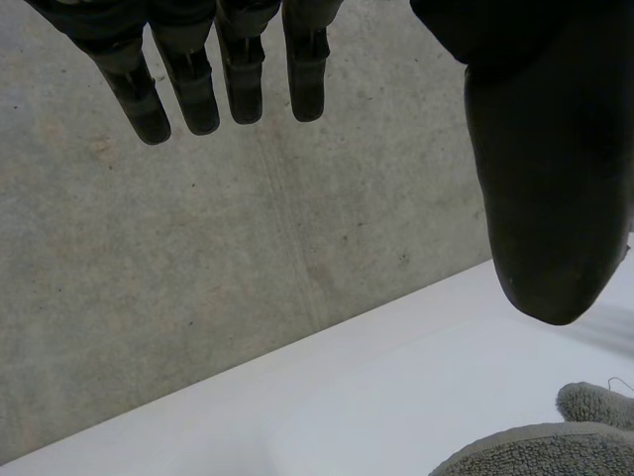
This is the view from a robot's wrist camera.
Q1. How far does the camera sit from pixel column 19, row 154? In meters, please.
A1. 0.549

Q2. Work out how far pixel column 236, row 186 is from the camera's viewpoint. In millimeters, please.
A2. 659

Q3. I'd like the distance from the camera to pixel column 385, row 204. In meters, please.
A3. 0.763

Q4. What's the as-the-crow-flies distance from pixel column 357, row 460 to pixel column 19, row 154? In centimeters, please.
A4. 60.2

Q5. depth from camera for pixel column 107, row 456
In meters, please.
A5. 0.512

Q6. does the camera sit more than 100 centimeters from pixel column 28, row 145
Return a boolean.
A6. false

